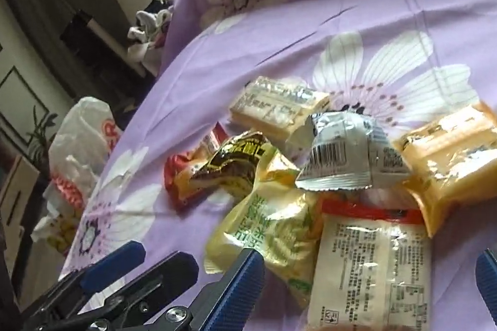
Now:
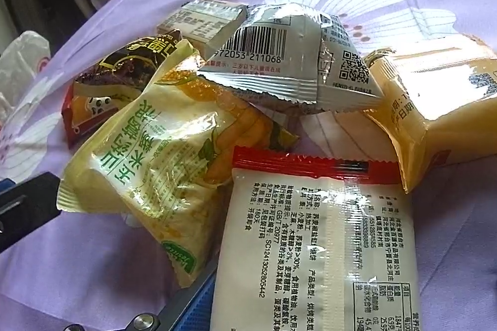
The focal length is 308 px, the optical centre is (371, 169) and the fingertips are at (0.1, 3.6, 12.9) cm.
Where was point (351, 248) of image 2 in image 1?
[392, 264]
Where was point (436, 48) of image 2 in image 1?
[448, 128]
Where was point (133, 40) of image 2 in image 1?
[218, 130]
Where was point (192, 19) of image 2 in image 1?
[259, 102]
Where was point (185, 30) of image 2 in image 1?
[257, 115]
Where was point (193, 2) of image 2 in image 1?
[254, 82]
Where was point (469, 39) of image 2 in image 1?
[475, 109]
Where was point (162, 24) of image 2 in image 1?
[234, 107]
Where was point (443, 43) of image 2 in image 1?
[454, 121]
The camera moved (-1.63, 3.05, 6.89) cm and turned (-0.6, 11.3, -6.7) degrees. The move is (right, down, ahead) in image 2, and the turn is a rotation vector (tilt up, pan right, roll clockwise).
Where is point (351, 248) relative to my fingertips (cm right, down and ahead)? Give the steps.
In image 1: (392, 264)
Lens distortion: too large to triangulate
Depth by eye ≈ 9.2 cm
Right of the camera = (x − centre x) × depth ÷ focal length = (351 − 371) × 9.2 ÷ 308 = -0.6 cm
Down from the camera = (y − centre y) × depth ÷ focal length = (248 − 169) × 9.2 ÷ 308 = 2.4 cm
Offset = (right, down, depth) − fingertips = (-0.6, 2.4, 9.2) − (0.1, 3.6, 12.9) = (-0.7, -1.2, -3.7) cm
Between the fingers? no
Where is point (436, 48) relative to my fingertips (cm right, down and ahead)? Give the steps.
In image 1: (448, 128)
Lens distortion: small
Without the rotation = (448, 128) rotated by (0.6, -11.3, 6.7) degrees = (390, 132)
Disparity in y = 132 − 48 = 84 px
Pixels from centre = 132 − 169 = -37 px
Depth = (focal length × move down − pixels from centre × move ahead) ÷ disparity = (308 × 3.05 − (-37) × 6.89) ÷ 84 = (939.4 − (-254.93)) ÷ 84 = 1194.33 ÷ 84 = 14.2 cm
Right of the camera ≈ 3.2 cm
Down from the camera ≈ -6.0 cm
Offset = (right, down, depth) − fingertips = (3.2, -6.0, 14.2) − (0.1, 3.6, 12.9) = (3.1, -9.6, 1.3) cm
Between the fingers? no
